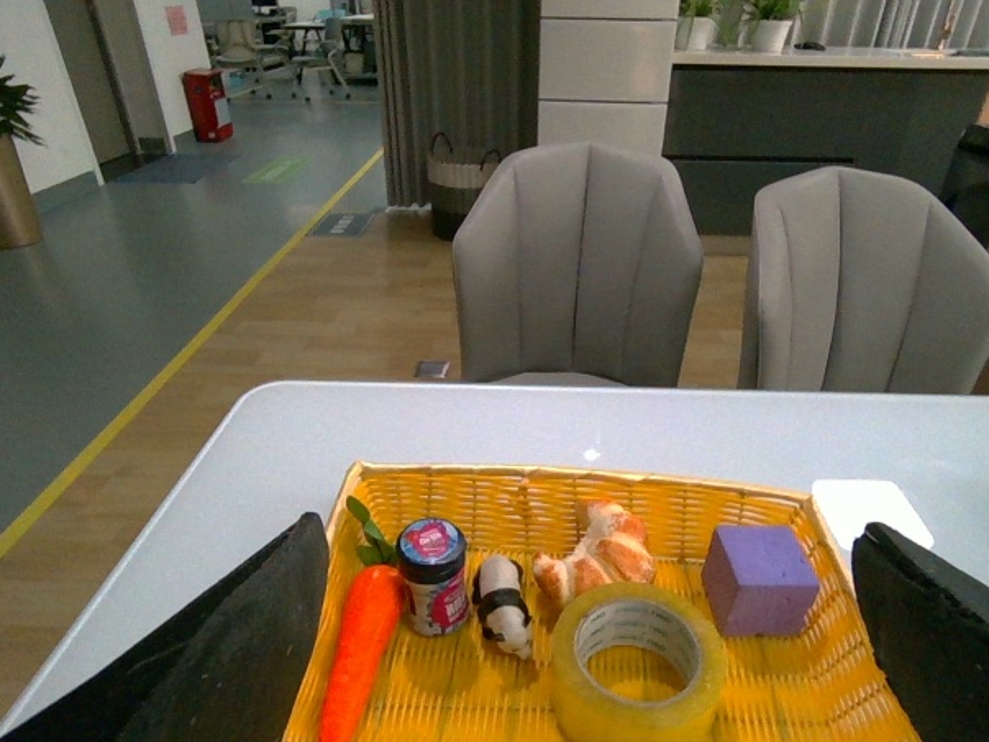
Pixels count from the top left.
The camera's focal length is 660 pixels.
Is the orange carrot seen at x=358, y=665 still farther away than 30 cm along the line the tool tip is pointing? nope
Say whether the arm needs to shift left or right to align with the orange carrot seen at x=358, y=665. left
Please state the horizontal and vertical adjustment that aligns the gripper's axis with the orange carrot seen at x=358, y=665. left: 11.6 cm; down: 29.0 cm
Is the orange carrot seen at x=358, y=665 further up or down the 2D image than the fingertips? down
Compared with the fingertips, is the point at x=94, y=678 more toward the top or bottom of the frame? bottom
